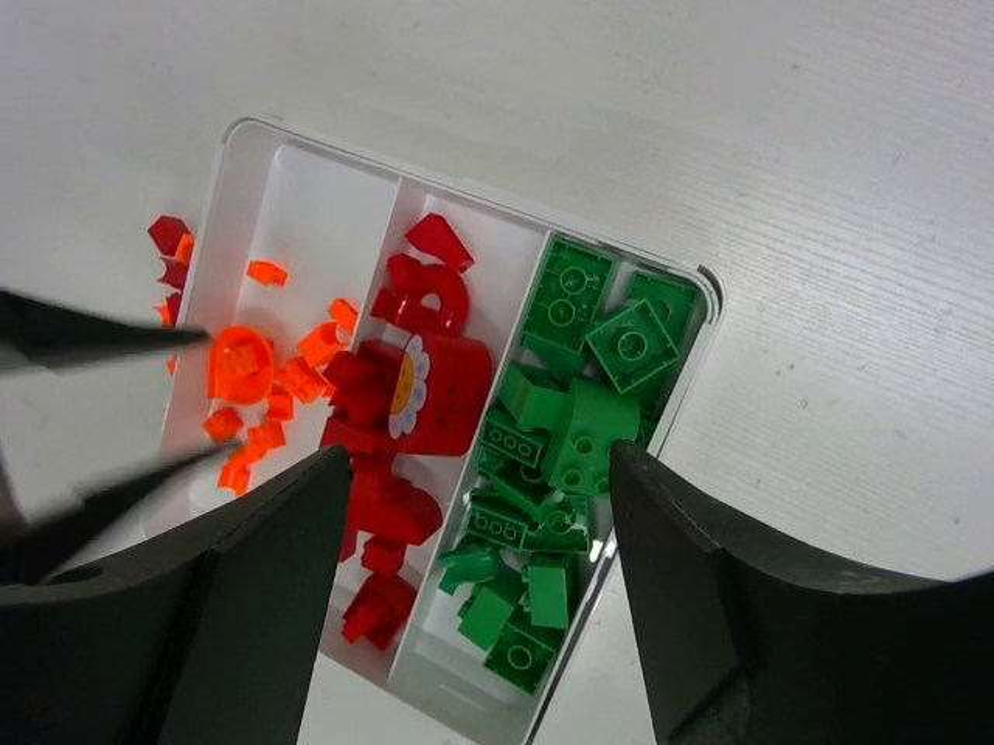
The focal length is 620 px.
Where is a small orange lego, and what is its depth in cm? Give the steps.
Pixel: (267, 272)
Endpoints: (246, 273), (288, 273)
Span in the image = 288 - 246 = 42 px
Real span: about 2.3 cm
Distance = focal length * real span / span in the image = 620 * 2.3 / 42 = 34.0 cm
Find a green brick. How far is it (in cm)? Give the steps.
Pixel: (632, 348)
Endpoints: (602, 363), (664, 326)
Span in the image = sqrt((664 - 602)^2 + (363 - 326)^2) = 72 px
Real span: about 3.2 cm
Distance = focal length * real span / span in the image = 620 * 3.2 / 72 = 27.6 cm
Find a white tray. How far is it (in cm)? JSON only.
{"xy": [302, 202], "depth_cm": 35.4}
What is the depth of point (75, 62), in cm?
39.5
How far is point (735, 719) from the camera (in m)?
0.072
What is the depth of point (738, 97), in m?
0.287
